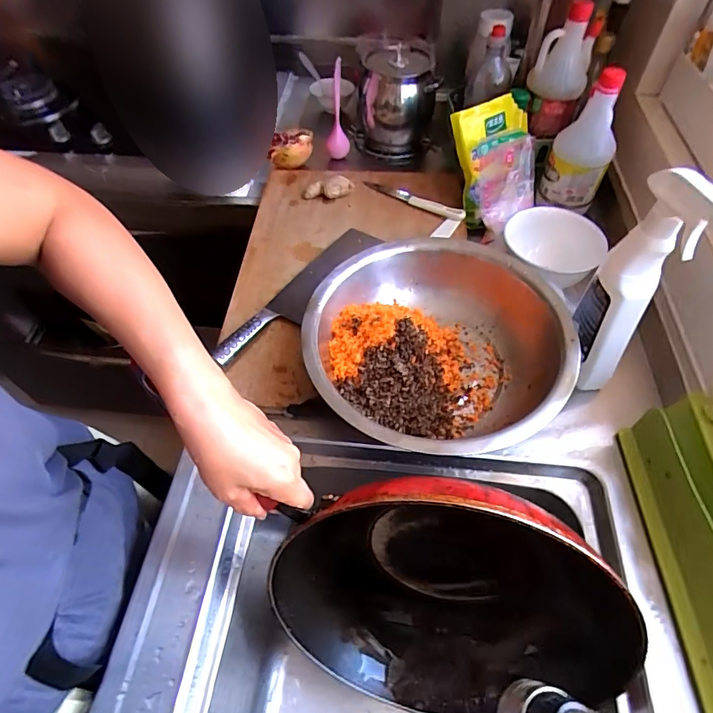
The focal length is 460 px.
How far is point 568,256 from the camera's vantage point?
2.254 ft

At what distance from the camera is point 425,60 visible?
2.622 ft

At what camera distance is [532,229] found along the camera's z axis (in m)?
0.696

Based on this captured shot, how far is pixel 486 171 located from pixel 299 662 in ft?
2.452

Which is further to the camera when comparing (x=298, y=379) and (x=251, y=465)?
(x=298, y=379)

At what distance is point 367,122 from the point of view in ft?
2.854

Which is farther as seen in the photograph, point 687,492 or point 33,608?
point 687,492

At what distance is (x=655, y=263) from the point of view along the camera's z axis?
1.503 ft

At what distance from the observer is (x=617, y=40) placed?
73.7 centimetres

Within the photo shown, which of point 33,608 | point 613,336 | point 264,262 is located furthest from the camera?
point 264,262

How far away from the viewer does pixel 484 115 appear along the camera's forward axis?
691 millimetres

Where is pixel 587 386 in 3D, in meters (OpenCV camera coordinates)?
(0.287, 0.037, 0.573)

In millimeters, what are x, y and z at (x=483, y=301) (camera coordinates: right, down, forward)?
(166, -72, 602)

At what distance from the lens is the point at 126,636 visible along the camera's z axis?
443mm

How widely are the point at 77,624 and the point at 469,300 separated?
0.539 meters

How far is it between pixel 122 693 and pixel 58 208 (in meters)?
0.415

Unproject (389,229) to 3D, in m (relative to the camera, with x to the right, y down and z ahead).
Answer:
(0.054, -0.208, 0.753)

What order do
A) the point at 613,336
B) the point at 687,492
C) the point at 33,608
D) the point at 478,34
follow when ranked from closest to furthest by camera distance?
the point at 33,608 → the point at 687,492 → the point at 613,336 → the point at 478,34

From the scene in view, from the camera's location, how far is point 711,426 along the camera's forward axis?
478 millimetres

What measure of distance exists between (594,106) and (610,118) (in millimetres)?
38

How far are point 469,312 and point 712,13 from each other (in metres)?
0.552

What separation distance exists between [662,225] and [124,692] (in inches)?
25.50
